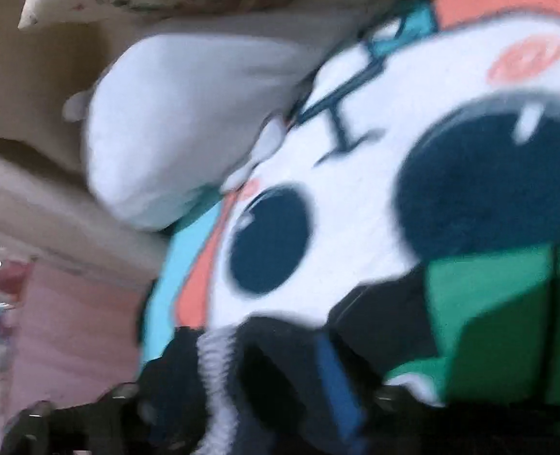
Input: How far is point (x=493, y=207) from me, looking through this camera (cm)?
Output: About 8.4 cm.
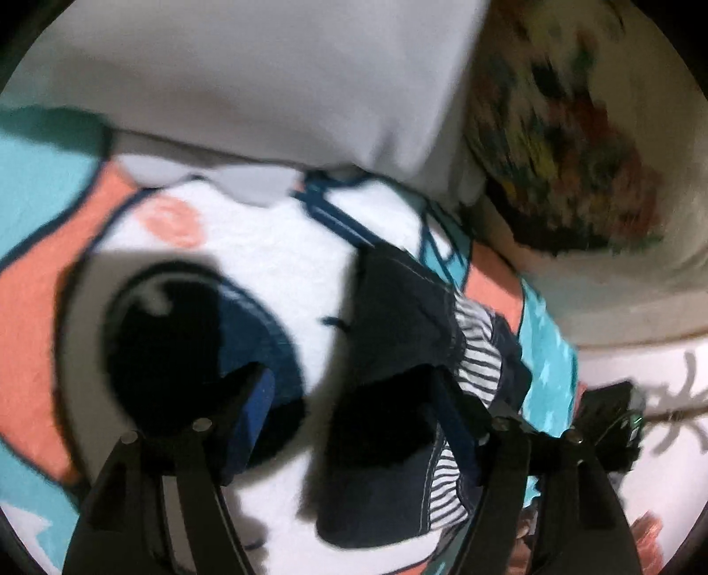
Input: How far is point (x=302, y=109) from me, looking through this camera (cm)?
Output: About 7.8 cm.
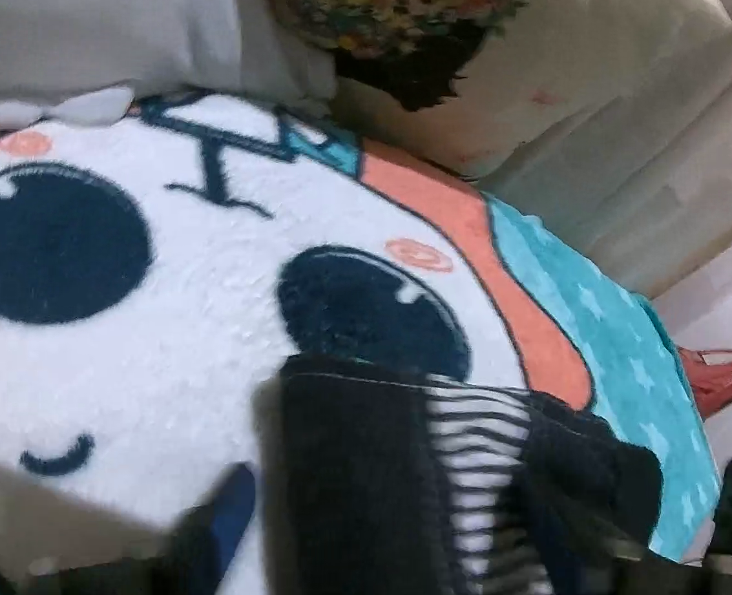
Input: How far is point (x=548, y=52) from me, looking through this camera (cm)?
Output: About 21.1 cm.
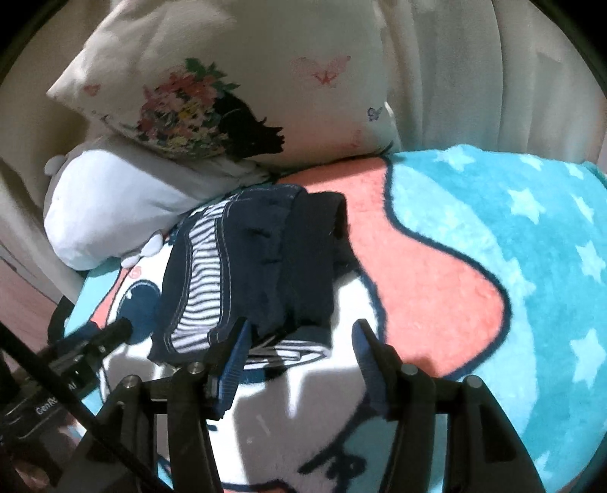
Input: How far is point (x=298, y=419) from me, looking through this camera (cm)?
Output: About 12.6 cm.
